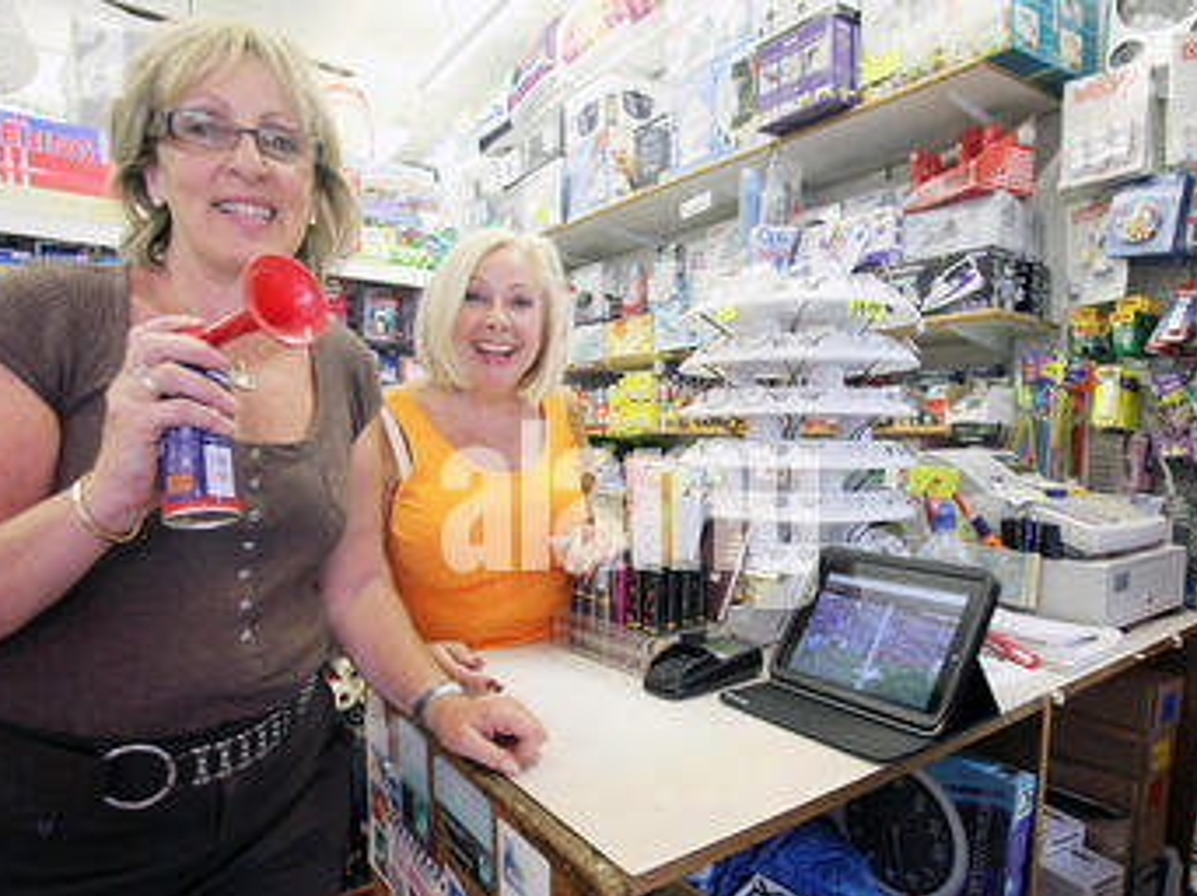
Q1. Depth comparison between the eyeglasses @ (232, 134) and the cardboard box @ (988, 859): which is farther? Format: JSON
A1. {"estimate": "cardboard box"}

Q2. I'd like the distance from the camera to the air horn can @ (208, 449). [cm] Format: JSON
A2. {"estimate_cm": 67.0}

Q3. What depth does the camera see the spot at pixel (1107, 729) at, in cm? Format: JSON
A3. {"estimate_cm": 163.7}

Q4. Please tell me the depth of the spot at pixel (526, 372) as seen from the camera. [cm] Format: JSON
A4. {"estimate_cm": 160.9}

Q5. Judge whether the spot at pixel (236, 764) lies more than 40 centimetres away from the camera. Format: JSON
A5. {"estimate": true}

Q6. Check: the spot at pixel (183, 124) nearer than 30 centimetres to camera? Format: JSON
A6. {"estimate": false}

